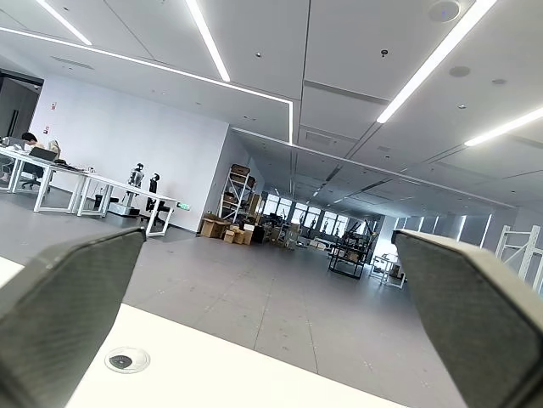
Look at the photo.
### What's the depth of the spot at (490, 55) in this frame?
192.5 cm.

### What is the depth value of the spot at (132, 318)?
46.3 cm.

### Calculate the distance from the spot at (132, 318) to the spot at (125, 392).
18.1 cm.

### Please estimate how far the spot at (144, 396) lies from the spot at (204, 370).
9.7 cm.

